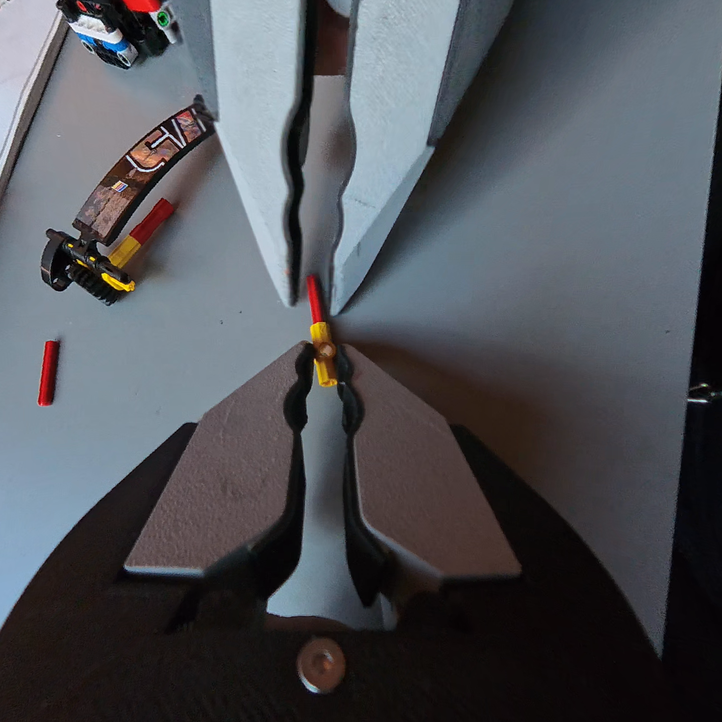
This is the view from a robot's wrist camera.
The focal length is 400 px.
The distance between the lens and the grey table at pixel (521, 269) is 15.3 centimetres.
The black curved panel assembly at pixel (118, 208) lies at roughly 16.3 centimetres from the camera.
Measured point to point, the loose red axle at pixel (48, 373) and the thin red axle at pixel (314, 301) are 13.0 centimetres apart.
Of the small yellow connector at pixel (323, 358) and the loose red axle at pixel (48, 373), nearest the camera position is the small yellow connector.
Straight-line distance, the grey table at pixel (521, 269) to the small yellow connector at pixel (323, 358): 7.8 centimetres.
